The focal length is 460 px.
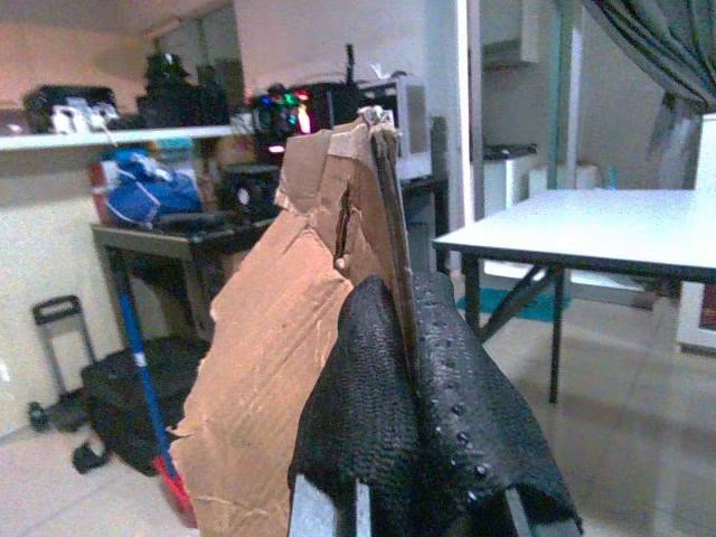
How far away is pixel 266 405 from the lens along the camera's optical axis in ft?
0.473

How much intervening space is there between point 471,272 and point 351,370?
0.897 meters

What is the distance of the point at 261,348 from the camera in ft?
0.524

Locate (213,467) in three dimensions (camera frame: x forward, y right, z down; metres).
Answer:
(0.146, -0.048, 0.064)

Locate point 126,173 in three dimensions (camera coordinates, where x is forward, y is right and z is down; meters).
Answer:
(1.468, -0.759, -0.299)

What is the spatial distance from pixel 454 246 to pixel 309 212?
77.0cm

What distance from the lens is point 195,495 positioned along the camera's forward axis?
0.493 ft

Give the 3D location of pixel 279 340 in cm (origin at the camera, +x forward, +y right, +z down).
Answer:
(15.5, -2.8, 2.5)

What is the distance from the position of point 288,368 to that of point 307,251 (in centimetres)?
4.7

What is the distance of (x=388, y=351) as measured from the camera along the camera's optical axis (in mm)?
66

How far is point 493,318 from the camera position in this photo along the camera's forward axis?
101.0cm

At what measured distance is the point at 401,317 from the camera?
0.071m

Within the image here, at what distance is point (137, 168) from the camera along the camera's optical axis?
4.880 ft

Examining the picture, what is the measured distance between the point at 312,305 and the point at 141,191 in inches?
57.63

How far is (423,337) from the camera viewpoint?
68 mm

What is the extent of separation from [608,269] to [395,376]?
0.804 m

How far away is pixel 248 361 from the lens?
6.34 inches
